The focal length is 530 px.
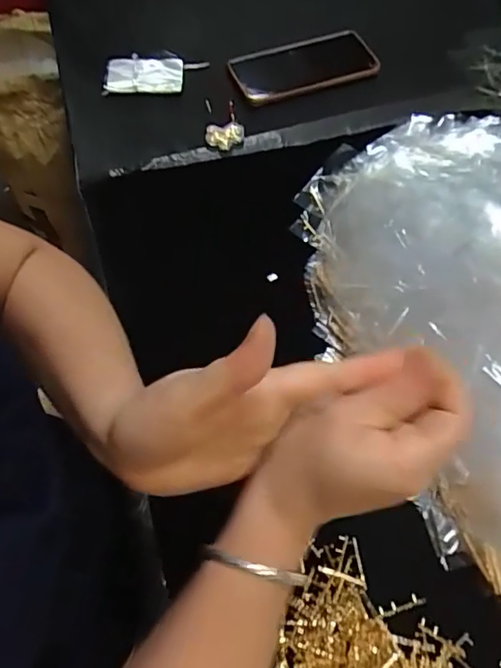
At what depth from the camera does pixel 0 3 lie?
3.731 feet

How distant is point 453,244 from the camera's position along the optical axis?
0.424 metres

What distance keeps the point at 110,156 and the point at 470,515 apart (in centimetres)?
46.2

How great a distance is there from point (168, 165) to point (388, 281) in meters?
0.262

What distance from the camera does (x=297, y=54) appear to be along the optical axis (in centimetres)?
61.5

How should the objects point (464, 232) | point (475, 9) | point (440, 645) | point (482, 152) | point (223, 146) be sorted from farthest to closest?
point (475, 9) > point (223, 146) > point (482, 152) > point (464, 232) > point (440, 645)

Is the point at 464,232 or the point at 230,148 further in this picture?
the point at 230,148

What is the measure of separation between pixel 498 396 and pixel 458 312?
0.071 m

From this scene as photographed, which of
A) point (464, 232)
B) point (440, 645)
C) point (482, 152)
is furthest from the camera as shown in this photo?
point (482, 152)

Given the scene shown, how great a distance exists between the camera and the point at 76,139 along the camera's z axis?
1.772 feet

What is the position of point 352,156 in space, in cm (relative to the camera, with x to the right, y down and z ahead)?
(10.3, -18.0, 53.5)

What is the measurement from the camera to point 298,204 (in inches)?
20.75

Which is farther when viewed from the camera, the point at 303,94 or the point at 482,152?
the point at 303,94

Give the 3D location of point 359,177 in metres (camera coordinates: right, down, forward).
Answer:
(0.107, -0.154, 0.517)

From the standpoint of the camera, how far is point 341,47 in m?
0.616

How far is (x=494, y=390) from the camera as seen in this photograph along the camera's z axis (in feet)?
1.263

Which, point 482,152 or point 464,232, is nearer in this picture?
point 464,232

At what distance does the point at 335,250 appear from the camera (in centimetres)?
48.3

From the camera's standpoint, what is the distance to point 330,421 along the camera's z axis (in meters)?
0.270

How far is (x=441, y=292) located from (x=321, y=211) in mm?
153

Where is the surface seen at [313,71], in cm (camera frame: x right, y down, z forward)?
(7.1, -29.3, 58.9)

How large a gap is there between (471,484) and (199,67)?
52.3 centimetres

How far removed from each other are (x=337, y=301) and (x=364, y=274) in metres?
0.033
